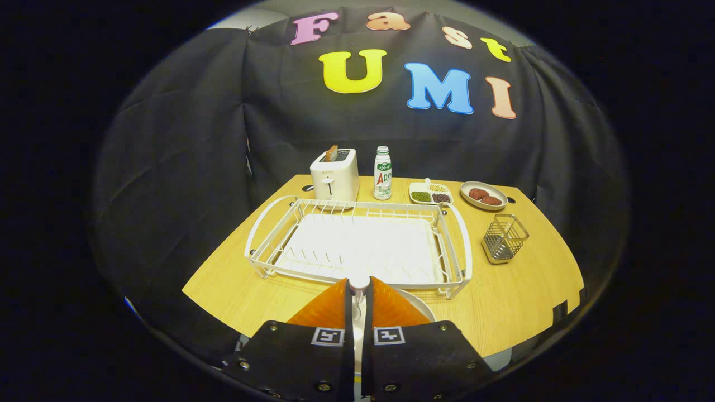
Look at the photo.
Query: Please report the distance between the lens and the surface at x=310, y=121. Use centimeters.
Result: The surface at x=310, y=121 sits about 76.6 centimeters away.
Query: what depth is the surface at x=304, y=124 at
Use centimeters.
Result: 77.3 centimeters.
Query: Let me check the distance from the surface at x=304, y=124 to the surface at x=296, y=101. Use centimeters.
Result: That's roughly 15.2 centimeters.
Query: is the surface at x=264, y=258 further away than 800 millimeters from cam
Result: No
